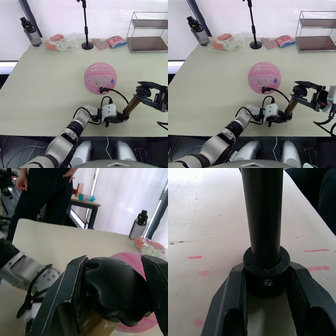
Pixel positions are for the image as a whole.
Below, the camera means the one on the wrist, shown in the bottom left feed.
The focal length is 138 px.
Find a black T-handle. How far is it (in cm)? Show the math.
Location: (112, 288)
Edge pixels: (104, 257), (132, 326)
Size in pixels = √((132 − 104)² + (326 − 257)²) = 74 px
True size ≈ 4.1 cm
Depth = focal length × true size ÷ size in pixels = 138 × 4.1 ÷ 74 = 7.6 cm
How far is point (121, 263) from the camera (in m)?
0.088
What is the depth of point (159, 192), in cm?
105.0
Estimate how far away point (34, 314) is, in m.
0.215
